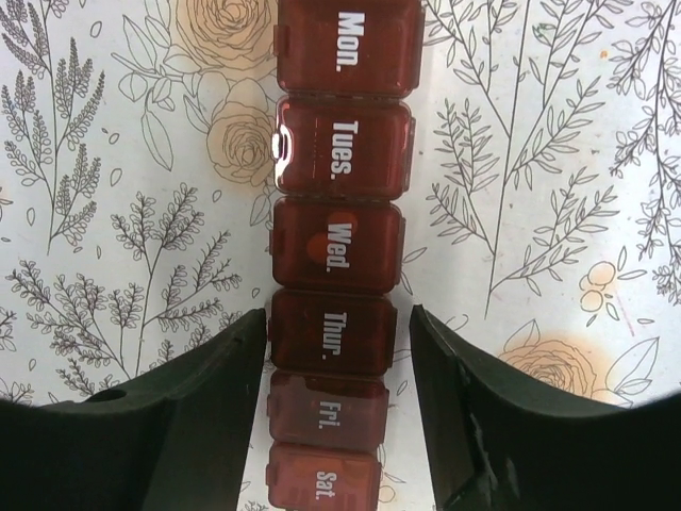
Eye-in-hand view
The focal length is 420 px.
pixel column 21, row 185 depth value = 14.9 centimetres
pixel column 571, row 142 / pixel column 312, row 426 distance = 12.8 centimetres
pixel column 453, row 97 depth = 13.6 centimetres
